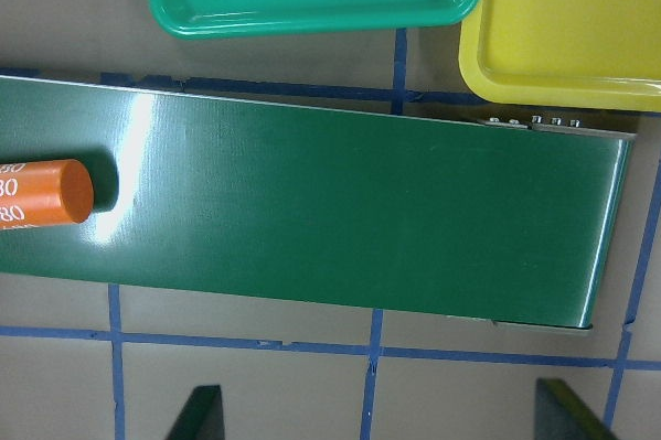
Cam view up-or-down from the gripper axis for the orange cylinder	Up
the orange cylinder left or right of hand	Left
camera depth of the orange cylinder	34.8cm
